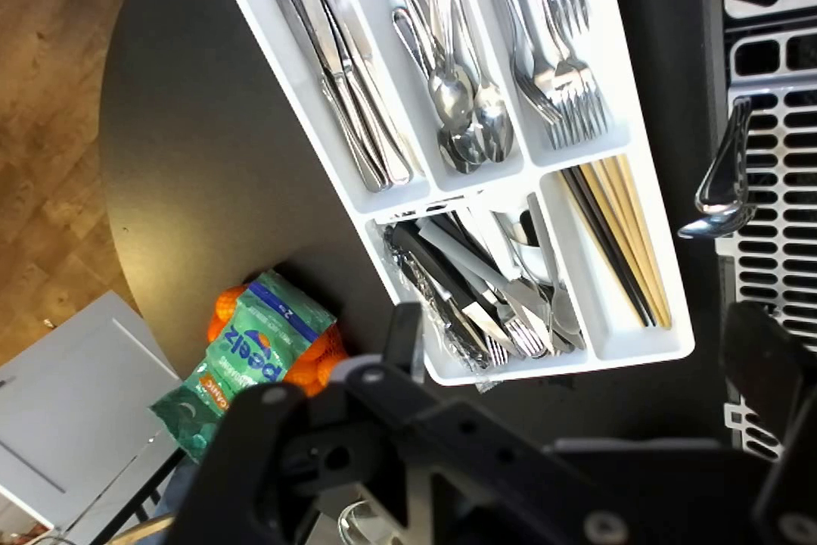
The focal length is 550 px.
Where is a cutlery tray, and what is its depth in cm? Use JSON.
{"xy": [441, 190], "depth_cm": 51.1}
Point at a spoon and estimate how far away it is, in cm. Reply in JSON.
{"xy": [491, 114], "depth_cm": 48.1}
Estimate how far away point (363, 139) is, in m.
0.537
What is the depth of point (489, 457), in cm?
8.5
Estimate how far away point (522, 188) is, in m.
0.513
